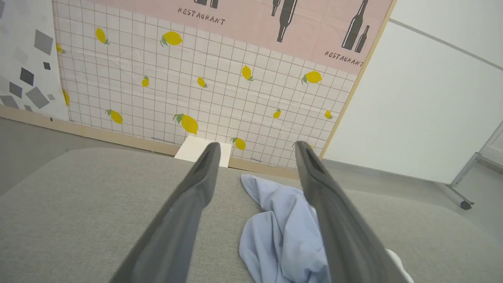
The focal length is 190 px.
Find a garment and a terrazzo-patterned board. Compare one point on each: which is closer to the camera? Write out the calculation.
Garment: at (281, 250), depth ≈ 27.7 cm
Terrazzo-patterned board: at (189, 81), depth ≈ 82.8 cm
Depths: 27.7 < 82.8
Answer: garment
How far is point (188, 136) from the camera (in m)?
0.946
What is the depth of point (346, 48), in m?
0.780
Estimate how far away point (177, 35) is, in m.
0.744
